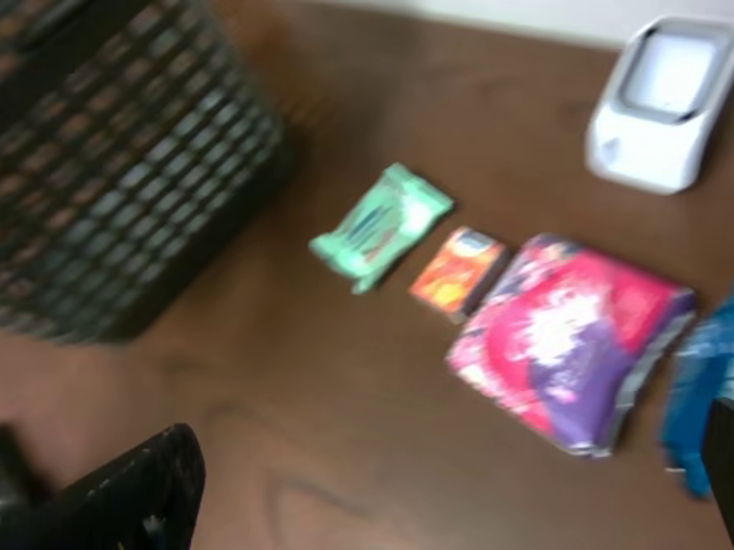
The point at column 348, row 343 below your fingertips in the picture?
No

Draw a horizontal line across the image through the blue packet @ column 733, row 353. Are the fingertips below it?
Yes

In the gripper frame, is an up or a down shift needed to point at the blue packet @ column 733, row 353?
down

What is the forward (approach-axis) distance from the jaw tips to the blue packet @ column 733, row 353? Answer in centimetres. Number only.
20.7

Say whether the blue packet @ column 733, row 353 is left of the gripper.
No

